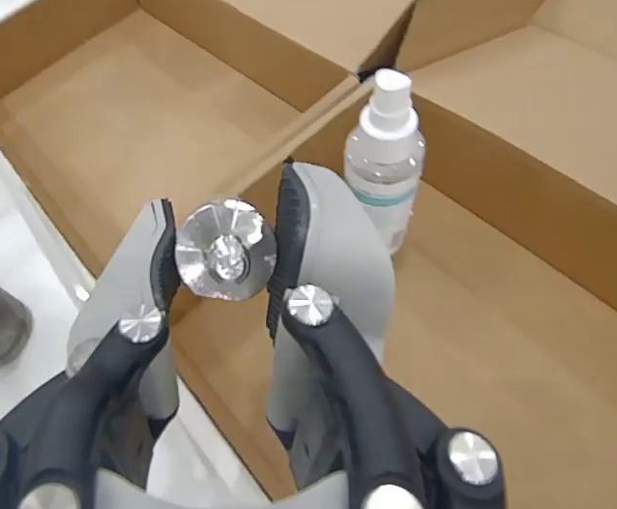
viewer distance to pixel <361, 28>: 36 cm.
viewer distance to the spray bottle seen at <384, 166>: 23 cm.
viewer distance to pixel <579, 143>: 28 cm.
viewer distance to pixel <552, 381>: 28 cm.
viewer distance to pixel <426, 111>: 30 cm.
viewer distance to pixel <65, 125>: 40 cm.
